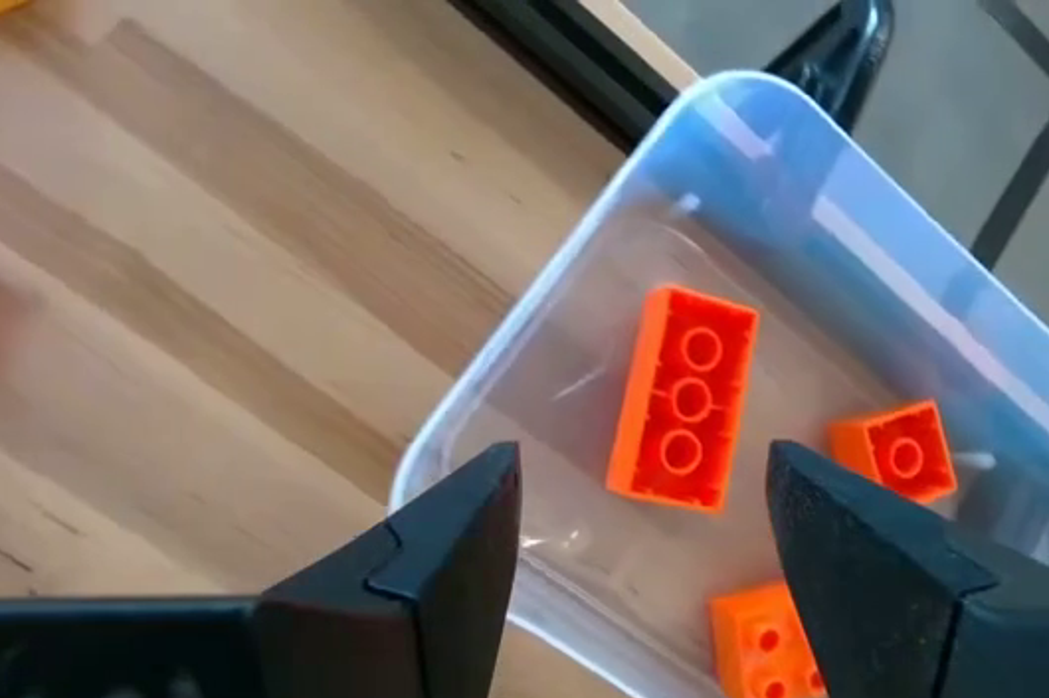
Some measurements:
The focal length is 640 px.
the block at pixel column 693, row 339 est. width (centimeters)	3.5
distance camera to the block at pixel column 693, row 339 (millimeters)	201
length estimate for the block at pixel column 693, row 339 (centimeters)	6.5
